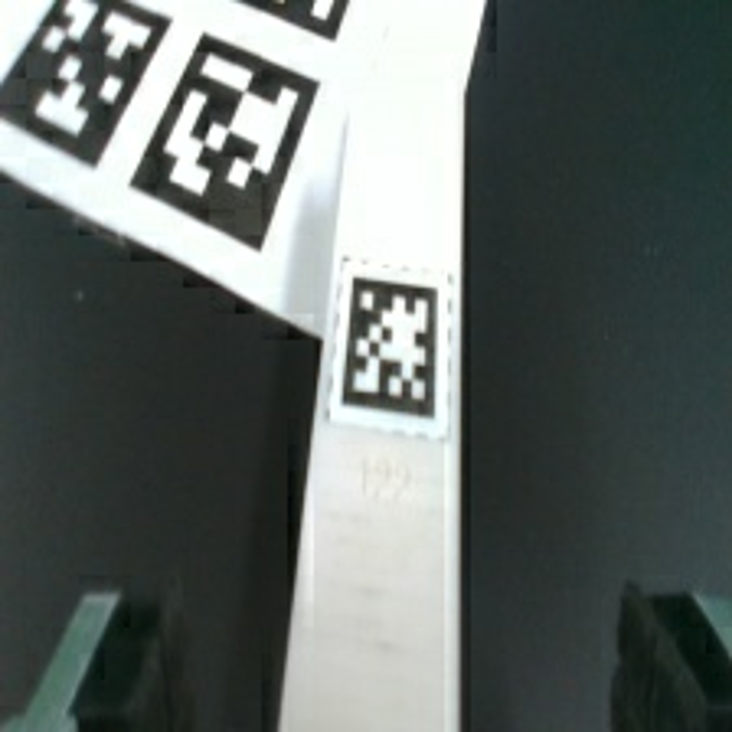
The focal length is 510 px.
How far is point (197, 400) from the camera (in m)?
0.144
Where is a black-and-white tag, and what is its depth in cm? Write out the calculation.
Pixel: (387, 410)
Edge pixels: (336, 343), (450, 354)
Size in the image = sqrt((450 - 336)^2 + (354 - 343)^2) = 115 px
True size: about 2.5 cm
Depth = focal length * true size / size in the image = 510 * 2.5 / 115 = 11.1 cm
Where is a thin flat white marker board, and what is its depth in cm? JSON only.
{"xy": [165, 99], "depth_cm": 18.4}
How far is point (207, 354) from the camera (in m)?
0.149
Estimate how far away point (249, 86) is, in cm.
18.6
